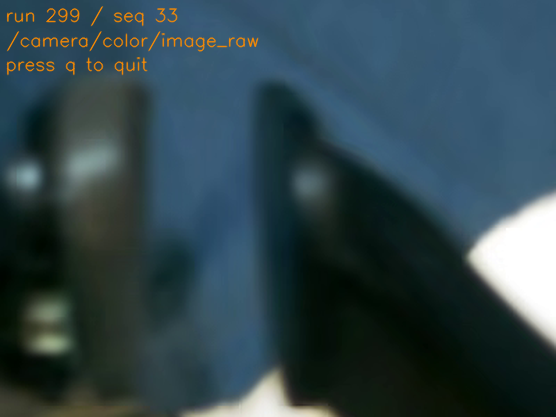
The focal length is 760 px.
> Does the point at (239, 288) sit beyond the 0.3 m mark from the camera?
no
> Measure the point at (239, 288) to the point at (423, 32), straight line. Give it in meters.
0.063 m
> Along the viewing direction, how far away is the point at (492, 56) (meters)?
0.159 m
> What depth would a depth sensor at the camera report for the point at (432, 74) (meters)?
0.157 m
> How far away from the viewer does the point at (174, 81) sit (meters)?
0.146 m
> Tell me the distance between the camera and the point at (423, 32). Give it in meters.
0.155 m
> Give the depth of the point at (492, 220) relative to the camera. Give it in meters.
0.168 m
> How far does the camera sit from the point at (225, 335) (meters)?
0.154 m
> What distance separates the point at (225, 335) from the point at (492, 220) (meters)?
0.062 m
